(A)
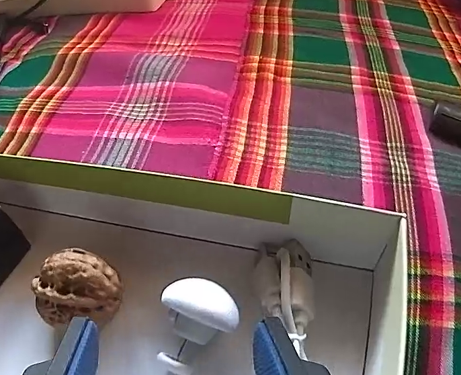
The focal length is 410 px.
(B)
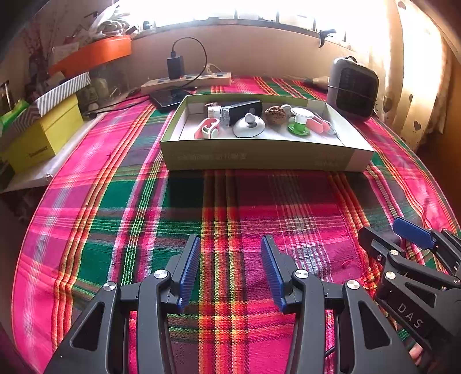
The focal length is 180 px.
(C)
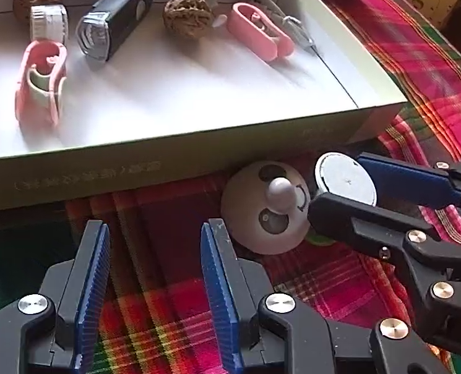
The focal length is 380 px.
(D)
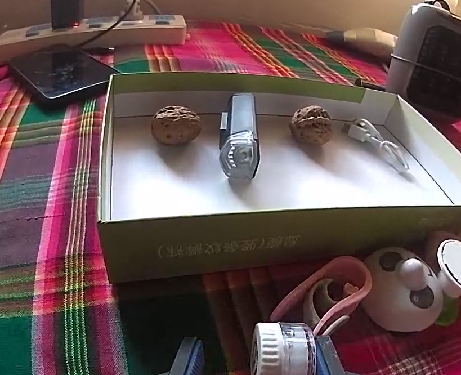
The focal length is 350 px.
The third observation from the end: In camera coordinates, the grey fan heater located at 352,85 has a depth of 244 mm.
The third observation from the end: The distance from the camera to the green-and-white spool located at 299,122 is 220 mm.
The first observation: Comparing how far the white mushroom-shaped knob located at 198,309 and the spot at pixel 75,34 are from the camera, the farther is the spot at pixel 75,34.
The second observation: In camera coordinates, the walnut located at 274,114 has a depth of 227 mm.
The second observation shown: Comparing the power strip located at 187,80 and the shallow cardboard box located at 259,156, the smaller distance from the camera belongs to the shallow cardboard box.
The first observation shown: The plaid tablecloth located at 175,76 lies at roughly 237 mm from the camera.
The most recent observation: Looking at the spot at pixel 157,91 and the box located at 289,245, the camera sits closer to the box located at 289,245.
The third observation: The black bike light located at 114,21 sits 183 mm from the camera.
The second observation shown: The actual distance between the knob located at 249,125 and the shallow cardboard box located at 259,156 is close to 64 mm.
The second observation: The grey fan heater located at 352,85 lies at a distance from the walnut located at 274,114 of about 217 mm.
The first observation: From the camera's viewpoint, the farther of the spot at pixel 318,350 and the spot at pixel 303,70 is the spot at pixel 303,70.
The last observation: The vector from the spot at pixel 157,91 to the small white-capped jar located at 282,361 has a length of 198 mm.
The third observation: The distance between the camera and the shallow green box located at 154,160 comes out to 149 mm.
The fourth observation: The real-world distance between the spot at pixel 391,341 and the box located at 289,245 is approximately 65 mm.
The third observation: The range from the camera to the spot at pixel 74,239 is 143 mm.
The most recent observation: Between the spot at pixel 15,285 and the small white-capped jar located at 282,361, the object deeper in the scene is the spot at pixel 15,285.
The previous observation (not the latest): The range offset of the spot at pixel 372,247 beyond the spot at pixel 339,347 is 62 mm.
